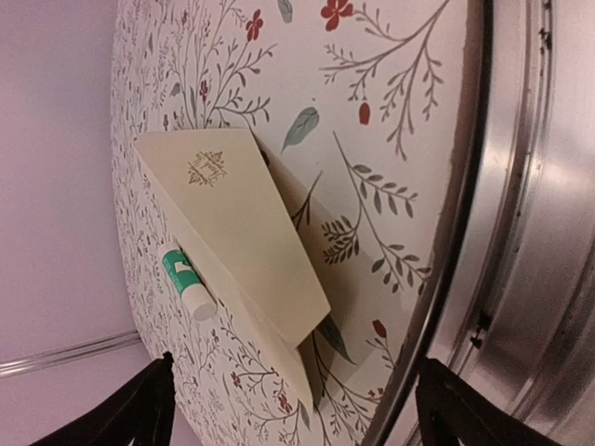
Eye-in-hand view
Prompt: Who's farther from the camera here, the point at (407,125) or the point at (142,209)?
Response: the point at (142,209)

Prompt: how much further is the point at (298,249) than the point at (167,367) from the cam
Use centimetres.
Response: Roughly 3.4 cm farther from the camera.

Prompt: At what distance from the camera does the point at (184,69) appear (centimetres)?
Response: Somewhere near 23.8 cm.

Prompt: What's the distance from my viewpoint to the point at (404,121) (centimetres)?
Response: The depth is 10.2 cm.

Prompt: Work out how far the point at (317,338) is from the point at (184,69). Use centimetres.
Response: It comes to 23.1 cm.

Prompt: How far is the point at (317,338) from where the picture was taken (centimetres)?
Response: Maybe 15.9 cm.

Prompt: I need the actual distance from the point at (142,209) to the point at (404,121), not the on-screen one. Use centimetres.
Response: Straight line: 40.9 cm.

